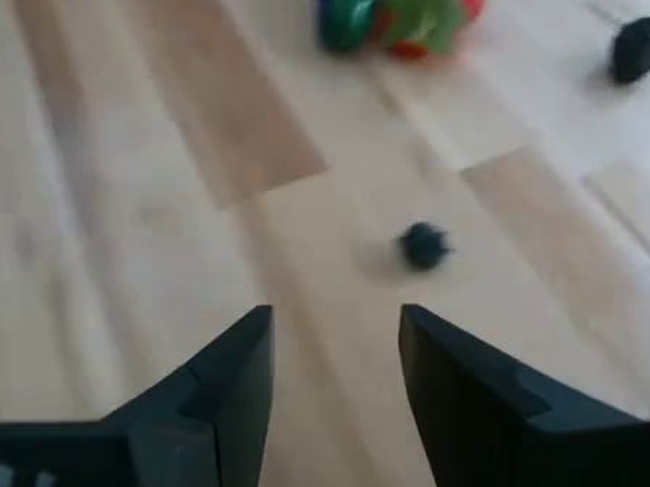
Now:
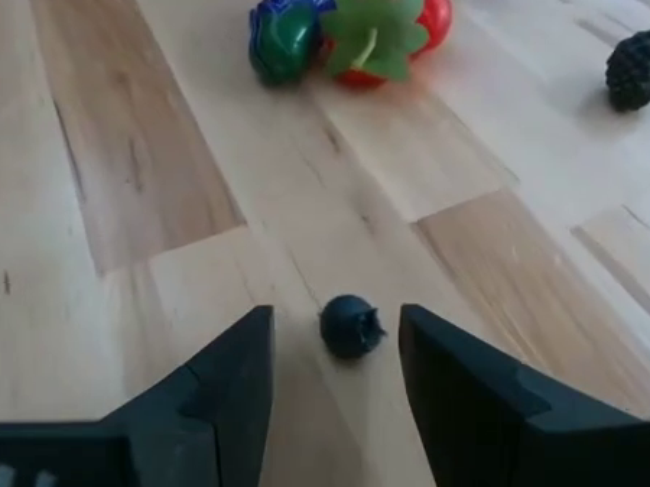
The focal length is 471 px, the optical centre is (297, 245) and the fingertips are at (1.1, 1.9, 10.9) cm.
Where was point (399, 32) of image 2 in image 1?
[445, 11]
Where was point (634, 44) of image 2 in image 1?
[635, 28]
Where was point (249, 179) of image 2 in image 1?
[325, 133]
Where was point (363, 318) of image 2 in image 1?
[434, 239]
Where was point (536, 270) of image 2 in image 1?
[557, 211]
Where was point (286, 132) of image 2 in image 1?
[348, 93]
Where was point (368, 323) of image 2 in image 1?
[436, 244]
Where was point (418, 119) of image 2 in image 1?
[455, 84]
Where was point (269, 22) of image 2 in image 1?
out of view
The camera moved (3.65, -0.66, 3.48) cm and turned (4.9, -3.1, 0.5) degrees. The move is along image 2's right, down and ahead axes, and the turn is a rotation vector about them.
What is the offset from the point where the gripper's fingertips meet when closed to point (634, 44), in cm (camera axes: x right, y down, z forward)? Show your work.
Same point in image 1: (635, 28)
Lens distortion: small
Without the rotation = (635, 28) rotated by (-4.9, 3.1, -0.5) degrees = (660, 64)
Shift in x = 660 - 634 = 26 px
Pixels from centre = 660 - 297 = 363 px
Depth = (focal length * move right - pixels from centre * move ahead) / shift = (471 * 3.65 - 363 * 3.48) / 26 = (1719.15 - 1263.24) / 26 = 455.91 / 26 = 17.5 cm
Right of the camera ≈ 12.7 cm
Down from the camera ≈ -7.6 cm
From the fingertips = (right, down, depth) - fingertips = (12.7, -7.6, 17.5) - (1.1, 1.9, 10.9) = (11.6, -9.5, 6.6) cm
Between the fingers? no
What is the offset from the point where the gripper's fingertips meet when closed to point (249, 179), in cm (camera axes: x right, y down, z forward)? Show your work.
Same point in image 1: (325, 133)
Lens distortion: small
Without the rotation = (325, 133) rotated by (-4.9, 3.1, -0.5) degrees = (349, 174)
Shift in x = 349 - 249 = 100 px
Pixels from centre = 349 - 297 = 52 px
Depth = (focal length * move right - pixels from centre * move ahead) / shift = (471 * 3.65 - 52 * 3.48) / 100 = (1719.15 - 180.96) / 100 = 1538.19 / 100 = 15.4 cm
Right of the camera = (x - centre x) * depth / focal length = (249 - 297) * 15.4 / 471 = -1.6 cm
Down from the camera = (y - centre y) * depth / focal length = (179 - 245) * 15.4 / 471 = -2.2 cm
From the fingertips = (right, down, depth) - fingertips = (-1.6, -2.2, 15.4) - (1.1, 1.9, 10.9) = (-2.7, -4.1, 4.5) cm
Between the fingers? no
